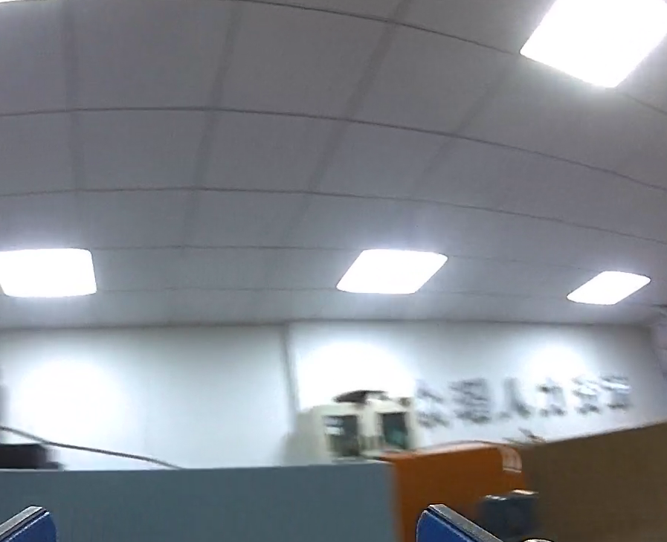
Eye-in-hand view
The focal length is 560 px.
**Question:** Tell me the distance from the viewpoint to the point at x=181, y=524.
A. 0.39 metres
B. 0.21 metres
**Answer:** A. 0.39 metres

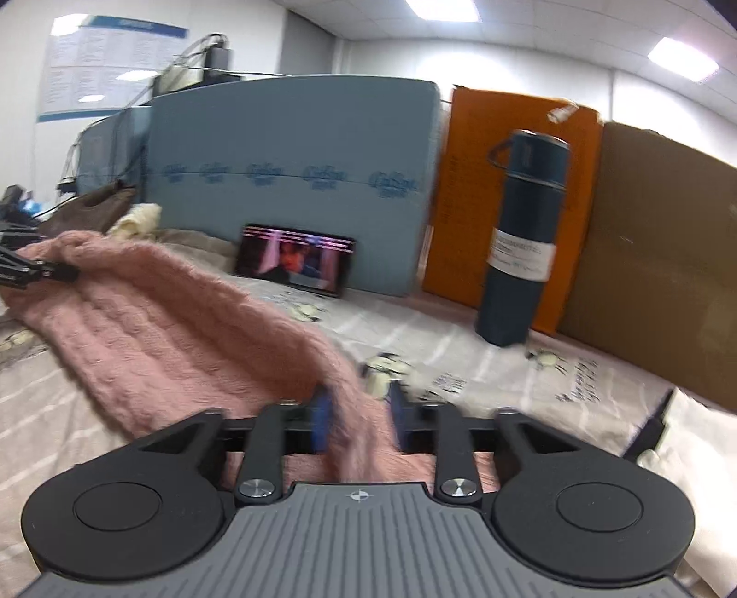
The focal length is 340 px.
**Question:** Tell me the distance from the viewpoint to the point at x=491, y=229.
A. 0.10 metres
B. 0.19 metres
C. 0.05 metres
D. 0.38 metres
**Answer:** D. 0.38 metres

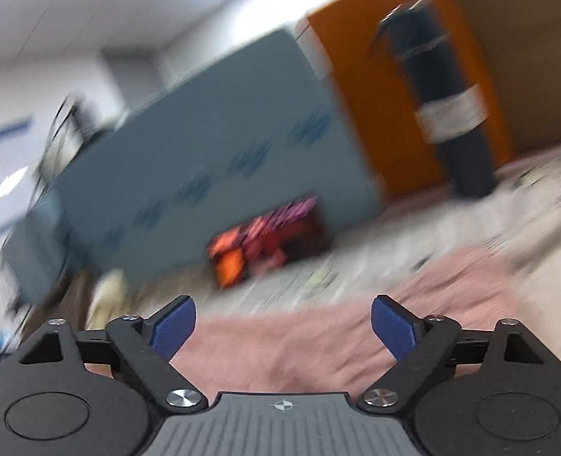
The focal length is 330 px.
**Question:** Tell me the distance from the viewpoint to the point at x=37, y=113.
A. 4.35 metres
B. 2.18 metres
C. 3.08 metres
D. 6.15 metres
**Answer:** B. 2.18 metres

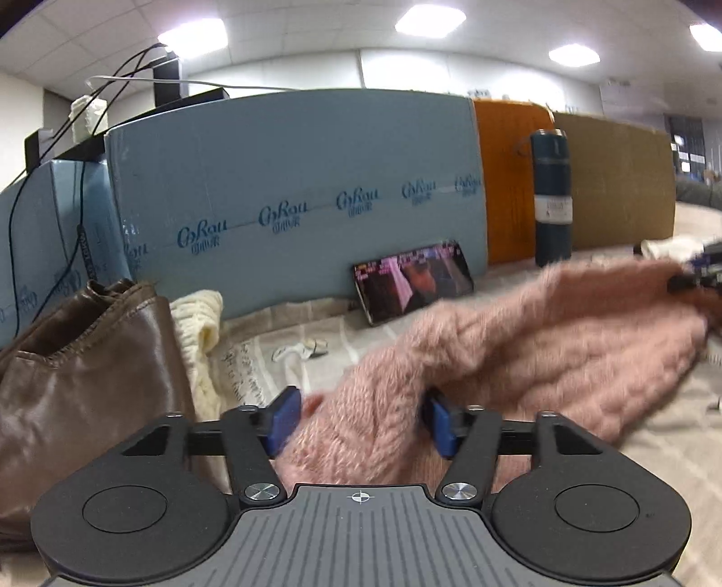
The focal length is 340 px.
**Question:** Tell me the distance from the viewpoint to the point at x=328, y=253.
A. 0.11 metres
B. 0.24 metres
C. 0.16 metres
D. 0.36 metres
**Answer:** D. 0.36 metres

